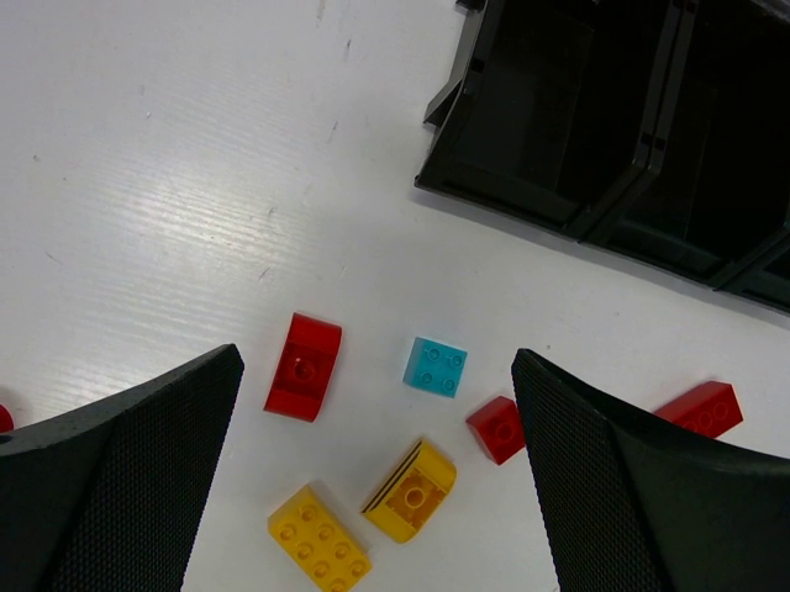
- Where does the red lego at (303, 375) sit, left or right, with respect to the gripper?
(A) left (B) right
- A
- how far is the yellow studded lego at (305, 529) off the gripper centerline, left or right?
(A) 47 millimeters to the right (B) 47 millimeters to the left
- B
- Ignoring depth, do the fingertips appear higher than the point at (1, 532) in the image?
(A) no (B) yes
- B
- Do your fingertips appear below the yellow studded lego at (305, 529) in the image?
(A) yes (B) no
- B
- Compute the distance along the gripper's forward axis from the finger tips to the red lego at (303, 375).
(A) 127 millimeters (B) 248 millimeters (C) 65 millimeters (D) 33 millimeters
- C
